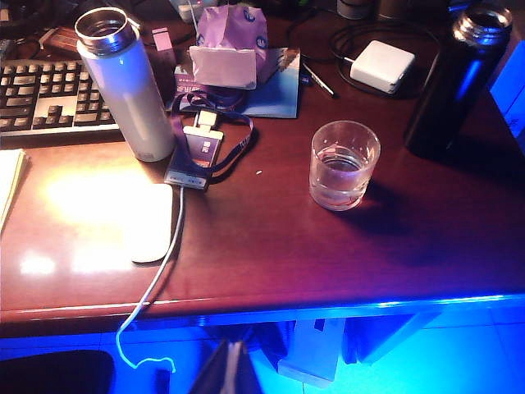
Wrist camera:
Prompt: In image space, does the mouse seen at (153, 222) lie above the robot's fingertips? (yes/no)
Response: Yes.

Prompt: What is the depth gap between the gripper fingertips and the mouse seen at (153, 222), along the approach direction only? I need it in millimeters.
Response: About 340 mm, forward only.

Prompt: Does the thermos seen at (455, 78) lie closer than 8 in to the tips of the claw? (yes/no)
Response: No.

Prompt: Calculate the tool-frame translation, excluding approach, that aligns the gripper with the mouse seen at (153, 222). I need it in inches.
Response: You'd move 5.7 in to the left and 7.2 in down.

